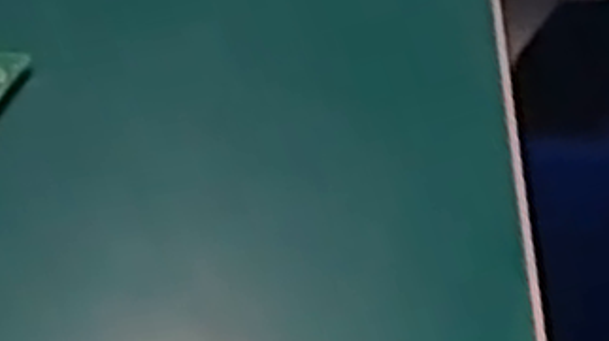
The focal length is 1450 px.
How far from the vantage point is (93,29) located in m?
0.474

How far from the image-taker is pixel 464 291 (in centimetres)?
36.0

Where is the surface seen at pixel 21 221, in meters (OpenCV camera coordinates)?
(-0.076, 0.014, 0.386)

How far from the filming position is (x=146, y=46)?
46.5 centimetres

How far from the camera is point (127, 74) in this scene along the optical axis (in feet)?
1.484

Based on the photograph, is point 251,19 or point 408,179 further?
point 251,19

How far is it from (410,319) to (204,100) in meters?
0.123

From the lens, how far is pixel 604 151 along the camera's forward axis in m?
1.062

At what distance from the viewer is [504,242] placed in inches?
14.54

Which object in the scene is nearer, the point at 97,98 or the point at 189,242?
the point at 189,242

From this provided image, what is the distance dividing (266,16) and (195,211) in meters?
0.109

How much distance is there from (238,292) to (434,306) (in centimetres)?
4.8

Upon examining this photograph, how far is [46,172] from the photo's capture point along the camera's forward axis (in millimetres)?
407

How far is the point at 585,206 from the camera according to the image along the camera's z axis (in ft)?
3.500

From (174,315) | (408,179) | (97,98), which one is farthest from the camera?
(97,98)

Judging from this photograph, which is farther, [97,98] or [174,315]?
[97,98]

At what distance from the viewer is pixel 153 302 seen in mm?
353

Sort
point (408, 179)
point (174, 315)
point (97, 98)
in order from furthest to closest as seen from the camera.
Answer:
point (97, 98) → point (408, 179) → point (174, 315)

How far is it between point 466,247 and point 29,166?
0.413 feet

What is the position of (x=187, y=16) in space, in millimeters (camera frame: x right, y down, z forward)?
(-38, -50, 475)

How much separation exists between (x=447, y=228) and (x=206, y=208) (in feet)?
0.212

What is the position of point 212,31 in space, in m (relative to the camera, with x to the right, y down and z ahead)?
(-0.030, -0.045, 0.467)
